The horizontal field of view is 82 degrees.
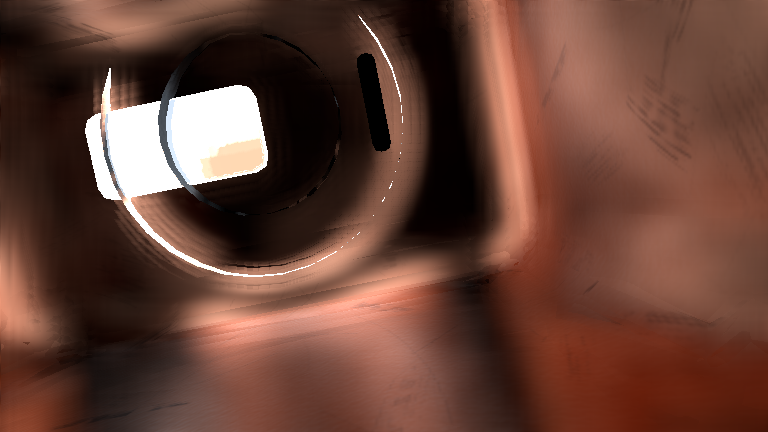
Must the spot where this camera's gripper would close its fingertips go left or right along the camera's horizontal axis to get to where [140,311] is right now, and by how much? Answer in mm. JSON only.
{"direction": "left", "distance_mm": 23}

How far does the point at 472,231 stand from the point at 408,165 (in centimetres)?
1.3

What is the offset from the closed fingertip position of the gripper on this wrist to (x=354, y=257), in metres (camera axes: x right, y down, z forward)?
(0.006, -0.005, -0.098)

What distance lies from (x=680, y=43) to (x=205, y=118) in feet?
0.178

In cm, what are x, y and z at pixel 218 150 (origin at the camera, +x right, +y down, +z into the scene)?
(-2.3, -0.9, 6.1)

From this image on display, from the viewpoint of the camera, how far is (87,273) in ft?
0.204

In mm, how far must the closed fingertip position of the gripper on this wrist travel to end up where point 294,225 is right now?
97

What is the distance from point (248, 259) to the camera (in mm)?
62

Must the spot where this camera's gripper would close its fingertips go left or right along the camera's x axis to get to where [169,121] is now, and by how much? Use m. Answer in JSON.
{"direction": "left", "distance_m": 0.019}

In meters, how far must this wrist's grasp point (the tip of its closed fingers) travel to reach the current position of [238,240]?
0.097

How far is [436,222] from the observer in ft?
0.200

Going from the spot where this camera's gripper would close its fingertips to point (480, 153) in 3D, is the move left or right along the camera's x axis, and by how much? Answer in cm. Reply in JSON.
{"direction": "right", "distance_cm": 2.3}

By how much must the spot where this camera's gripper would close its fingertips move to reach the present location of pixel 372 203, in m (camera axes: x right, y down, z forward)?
(0.009, -0.012, -0.097)

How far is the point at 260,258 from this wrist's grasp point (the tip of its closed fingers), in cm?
9.7

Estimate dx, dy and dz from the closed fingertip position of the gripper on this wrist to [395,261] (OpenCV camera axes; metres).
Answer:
(0.012, -0.004, -0.099)

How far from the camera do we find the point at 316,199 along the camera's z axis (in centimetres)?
6.2
